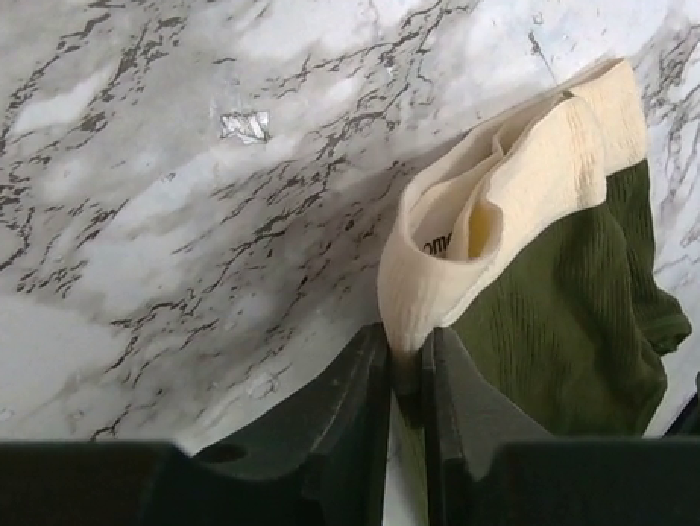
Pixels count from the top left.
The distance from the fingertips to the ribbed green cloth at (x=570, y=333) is 9 centimeters.
